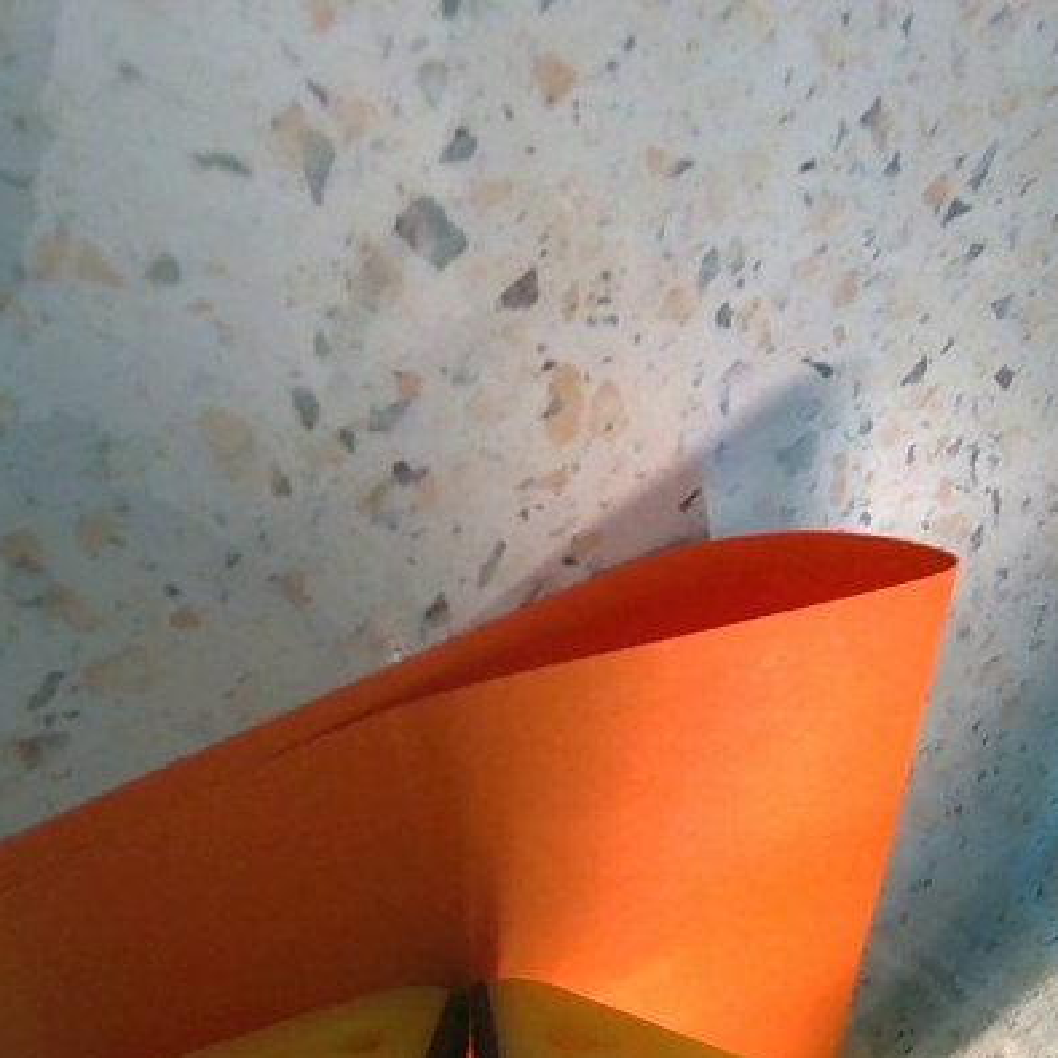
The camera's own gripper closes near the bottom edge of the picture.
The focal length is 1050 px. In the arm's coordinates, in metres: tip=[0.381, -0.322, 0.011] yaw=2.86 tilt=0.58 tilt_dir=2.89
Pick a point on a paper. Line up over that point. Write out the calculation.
Paper: at (633, 778)
Where the gripper would land: (458, 1024)
Gap right in the picture ≈ 0.015 m
Gap up in the picture ≈ 0.023 m
Picture right, in the arm's axes = (cos(yaw), sin(yaw)) = (cos(2.86), sin(2.86)) = (-0.961, 0.278)
Picture up, in the arm's axes = (-sin(yaw), cos(yaw)) = (-0.278, -0.961)
Move = gap right · picture right + gap up · picture up = 0.015 · (-0.961, 0.278) + 0.023 · (-0.278, -0.961) = (-0.021, -0.018) m
Goal = tip + move = (0.381, -0.322) + (-0.021, -0.018) = (0.360, -0.340) m
Distance to move = √((-0.021)² + (-0.018)²) = 0.028 m
Lined up before the move (within 0.02 m)? 0.028 ≥ 0.02, so no
